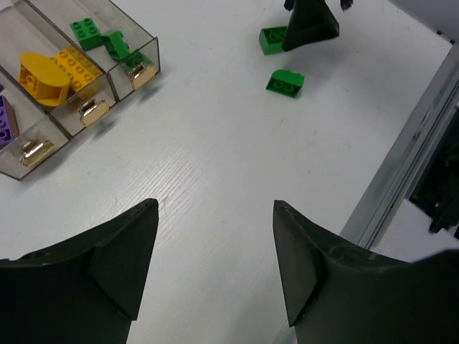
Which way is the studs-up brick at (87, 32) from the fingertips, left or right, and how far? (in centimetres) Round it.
19 centimetres left.
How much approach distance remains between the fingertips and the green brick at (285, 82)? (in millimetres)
280 millimetres.
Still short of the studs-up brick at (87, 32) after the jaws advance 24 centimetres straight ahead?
Yep.
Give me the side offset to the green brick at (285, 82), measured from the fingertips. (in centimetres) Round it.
9 centimetres right.
